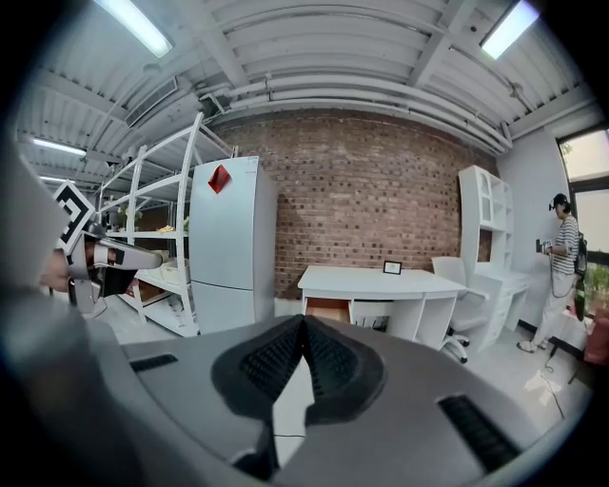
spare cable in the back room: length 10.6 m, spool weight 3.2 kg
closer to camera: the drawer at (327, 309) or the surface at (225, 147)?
the drawer at (327, 309)

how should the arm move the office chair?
Push it slowly by the backrest so it rolls on its casters without tipping.

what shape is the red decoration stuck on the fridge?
a diamond

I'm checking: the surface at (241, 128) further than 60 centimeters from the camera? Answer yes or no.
yes

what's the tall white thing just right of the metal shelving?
a refrigerator

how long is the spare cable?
10.6 m

